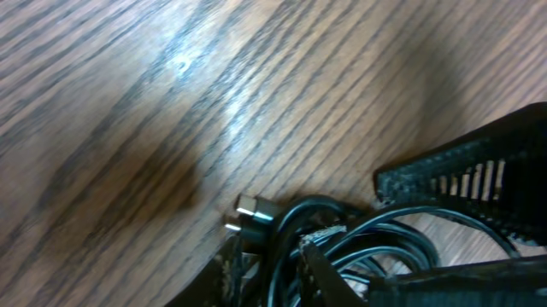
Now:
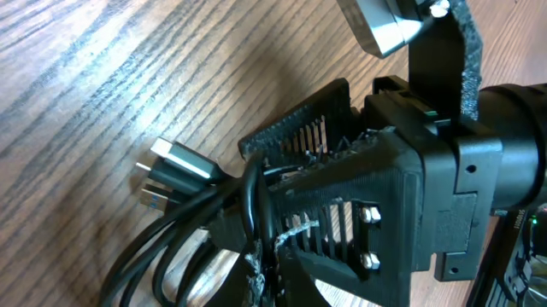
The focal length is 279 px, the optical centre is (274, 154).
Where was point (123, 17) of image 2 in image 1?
[224, 12]
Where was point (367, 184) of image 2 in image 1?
moved
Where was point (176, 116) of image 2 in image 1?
[280, 144]
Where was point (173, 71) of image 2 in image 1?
[280, 84]
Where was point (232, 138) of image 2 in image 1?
[345, 172]
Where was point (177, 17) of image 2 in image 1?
[290, 8]
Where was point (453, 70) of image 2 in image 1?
moved
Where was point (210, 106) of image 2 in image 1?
[323, 129]
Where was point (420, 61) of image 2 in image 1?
moved
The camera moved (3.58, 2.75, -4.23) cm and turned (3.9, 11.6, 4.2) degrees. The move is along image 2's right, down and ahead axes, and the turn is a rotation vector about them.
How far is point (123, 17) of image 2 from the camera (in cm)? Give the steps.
Same point in image 1: (224, 12)
Lens distortion: small
Corrected for the turn = (224, 12) rotated by (-3.9, -11.6, -4.2) degrees = (155, 33)
Shift in x = 155 − 123 = 32 px
Pixels from centre = 155 − 274 = -119 px
Depth = (focal length × move right − pixels from centre × move ahead) / shift = (279 × 3.58 − (-119) × (-4.23)) / 32 = (998.82 − 503.37) / 32 = 495.45 / 32 = 15.5 cm
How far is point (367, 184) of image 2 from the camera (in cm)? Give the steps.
Same point in image 1: it moved, so can't triangulate
Estimated depth ≈ 8.7 cm
